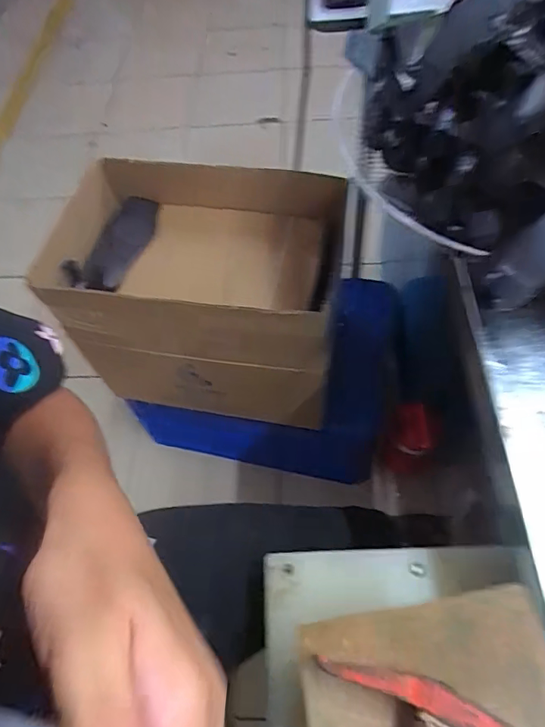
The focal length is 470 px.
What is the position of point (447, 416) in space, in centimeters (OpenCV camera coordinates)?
(38.2, 11.6, 103.4)

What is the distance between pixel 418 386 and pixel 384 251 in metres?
0.450

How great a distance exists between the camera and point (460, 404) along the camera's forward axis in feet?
3.376

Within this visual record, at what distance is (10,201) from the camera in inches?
71.74

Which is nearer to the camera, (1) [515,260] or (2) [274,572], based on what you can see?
(1) [515,260]

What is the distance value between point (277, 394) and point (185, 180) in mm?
409

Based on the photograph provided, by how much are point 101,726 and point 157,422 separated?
37.21 inches

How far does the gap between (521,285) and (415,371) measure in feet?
2.390

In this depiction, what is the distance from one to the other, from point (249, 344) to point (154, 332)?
0.152 m

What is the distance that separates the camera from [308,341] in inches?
25.96

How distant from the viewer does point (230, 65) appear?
194.1 centimetres

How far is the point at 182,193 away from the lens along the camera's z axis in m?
0.848

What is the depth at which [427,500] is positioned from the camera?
1121 millimetres

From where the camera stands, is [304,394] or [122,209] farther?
[122,209]

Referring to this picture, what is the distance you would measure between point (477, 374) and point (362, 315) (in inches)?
11.35

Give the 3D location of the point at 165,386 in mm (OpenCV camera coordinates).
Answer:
(-200, 43, 886)

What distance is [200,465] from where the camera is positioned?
3.996ft

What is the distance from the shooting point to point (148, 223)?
871 mm

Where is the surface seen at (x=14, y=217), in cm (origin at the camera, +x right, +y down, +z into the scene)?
(-100.2, -56.7, 184.6)

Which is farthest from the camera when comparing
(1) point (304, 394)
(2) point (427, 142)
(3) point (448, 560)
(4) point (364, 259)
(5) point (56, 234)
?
(5) point (56, 234)

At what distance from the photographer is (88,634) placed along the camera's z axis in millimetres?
154

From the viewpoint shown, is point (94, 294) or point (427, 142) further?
point (94, 294)

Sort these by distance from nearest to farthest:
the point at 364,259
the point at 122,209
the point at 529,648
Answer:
the point at 529,648, the point at 122,209, the point at 364,259
